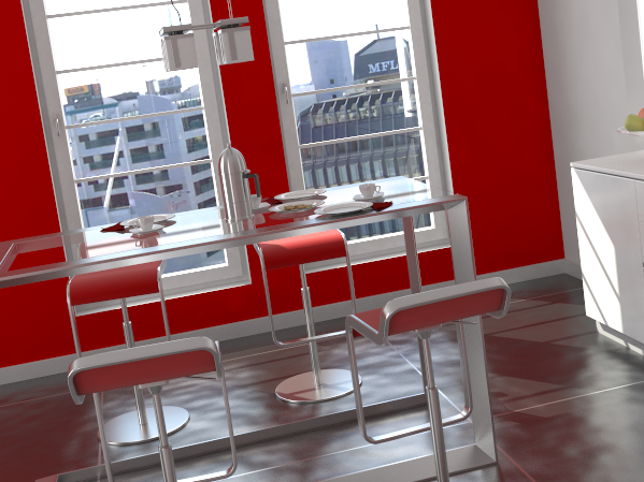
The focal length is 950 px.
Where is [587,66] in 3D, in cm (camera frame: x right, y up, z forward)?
(150, 99, 526)

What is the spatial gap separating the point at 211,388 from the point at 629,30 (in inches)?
111

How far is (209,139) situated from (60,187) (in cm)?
87

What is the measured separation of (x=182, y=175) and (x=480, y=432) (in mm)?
2667

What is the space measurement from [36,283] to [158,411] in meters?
2.77

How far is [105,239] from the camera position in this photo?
3.52m

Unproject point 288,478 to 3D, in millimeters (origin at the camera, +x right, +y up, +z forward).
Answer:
(-124, -896, 3692)

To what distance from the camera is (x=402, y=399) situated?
13.7ft

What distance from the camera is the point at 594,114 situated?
5297mm

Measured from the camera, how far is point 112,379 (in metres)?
2.64

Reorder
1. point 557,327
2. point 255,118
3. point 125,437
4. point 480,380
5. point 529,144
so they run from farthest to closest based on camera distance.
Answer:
point 529,144
point 255,118
point 557,327
point 125,437
point 480,380

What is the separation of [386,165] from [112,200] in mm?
1640

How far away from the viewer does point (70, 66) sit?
534 centimetres

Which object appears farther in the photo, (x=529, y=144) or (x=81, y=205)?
(x=529, y=144)

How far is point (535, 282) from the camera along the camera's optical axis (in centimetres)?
590

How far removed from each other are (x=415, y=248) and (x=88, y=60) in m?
2.37

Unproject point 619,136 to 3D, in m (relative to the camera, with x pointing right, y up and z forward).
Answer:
(1.61, 0.56, 5.07)

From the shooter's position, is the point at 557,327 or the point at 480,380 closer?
the point at 480,380

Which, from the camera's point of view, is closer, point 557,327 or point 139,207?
point 557,327

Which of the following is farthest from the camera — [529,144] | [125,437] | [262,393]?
[529,144]

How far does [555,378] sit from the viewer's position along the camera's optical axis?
169 inches

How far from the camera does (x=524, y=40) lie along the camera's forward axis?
5.74 metres

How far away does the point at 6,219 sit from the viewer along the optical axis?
529 centimetres
